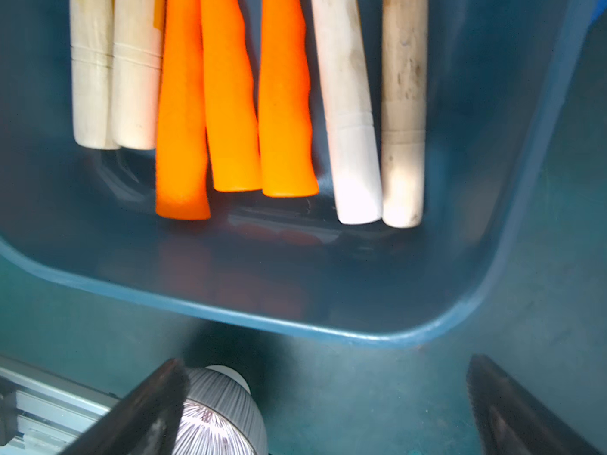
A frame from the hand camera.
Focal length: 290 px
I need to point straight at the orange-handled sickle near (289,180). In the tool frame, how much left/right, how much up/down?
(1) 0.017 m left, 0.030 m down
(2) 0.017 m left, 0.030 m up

2

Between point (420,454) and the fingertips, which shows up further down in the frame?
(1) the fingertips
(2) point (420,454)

2

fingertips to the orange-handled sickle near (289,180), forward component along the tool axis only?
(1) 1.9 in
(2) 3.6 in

2

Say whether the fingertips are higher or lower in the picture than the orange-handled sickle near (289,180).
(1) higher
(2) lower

2

